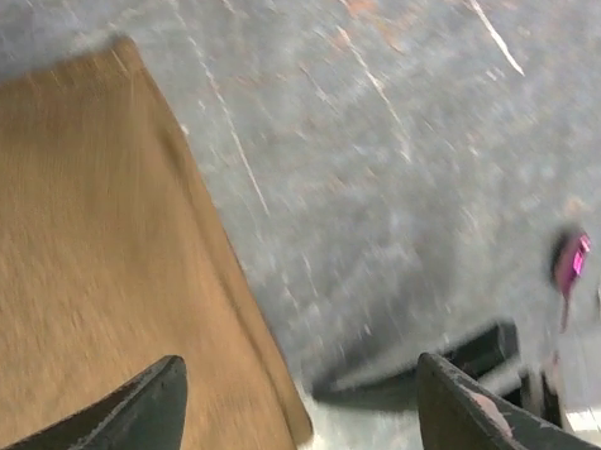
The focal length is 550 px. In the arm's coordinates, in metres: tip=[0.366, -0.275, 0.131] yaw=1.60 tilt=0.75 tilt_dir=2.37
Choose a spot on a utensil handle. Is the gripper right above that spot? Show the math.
Utensil handle: pixel (571, 259)
Going straight down, the gripper lands at: (148, 254)
Gap right in the picture ~ 0.337 m
Gap up in the picture ~ -0.067 m
Picture right, in the arm's axes = (cos(yaw), sin(yaw)) = (cos(1.60), sin(1.60)) = (-0.029, 1.000)
Picture up, in the arm's axes = (-sin(yaw), cos(yaw)) = (-1.000, -0.029)
Move = gap right * picture right + gap up * picture up = 0.337 * (-0.029, 1.000) + (-0.067) * (-1.000, -0.029) = (0.057, 0.339) m
New position = tip + move = (0.366, -0.275) + (0.057, 0.339) = (0.423, 0.064) m
Length of the move = sqrt(0.057**2 + 0.339**2) = 0.344 m
Lined up (within 0.02 m)? 0.344 >= 0.02, so no
